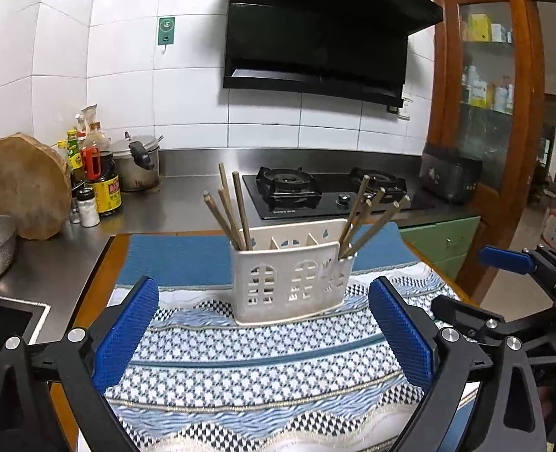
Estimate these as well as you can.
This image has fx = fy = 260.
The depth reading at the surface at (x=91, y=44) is 0.711 meters.
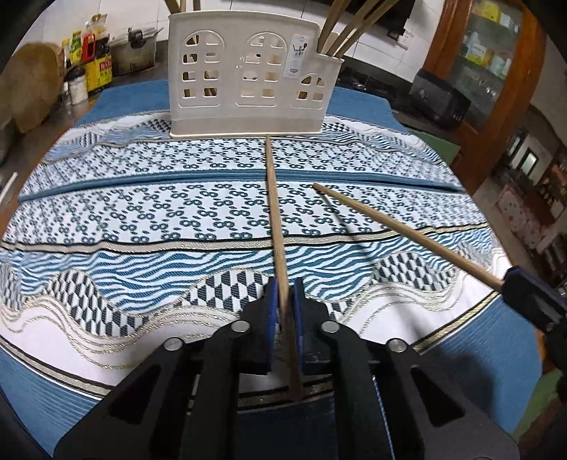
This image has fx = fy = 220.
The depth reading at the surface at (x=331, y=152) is 0.241 meters.
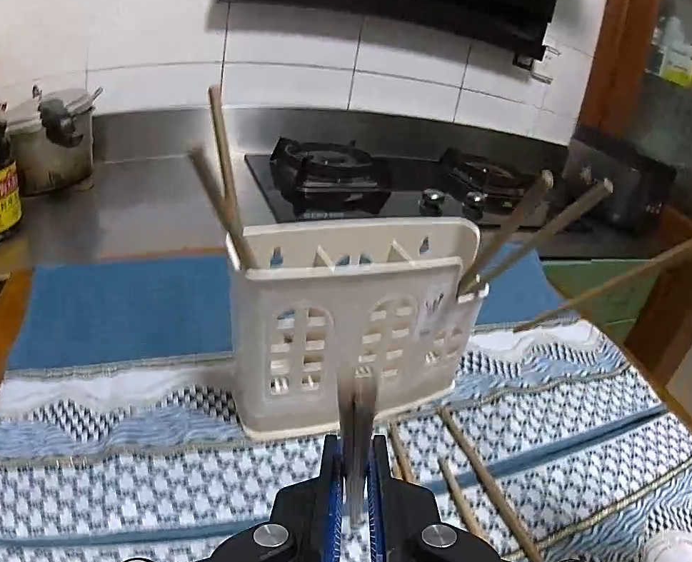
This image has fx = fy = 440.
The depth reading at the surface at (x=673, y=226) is 1.041 meters.
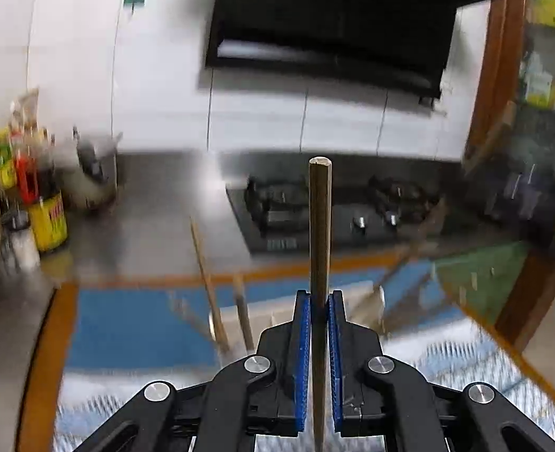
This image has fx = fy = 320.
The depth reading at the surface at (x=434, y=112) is 1.217 meters.
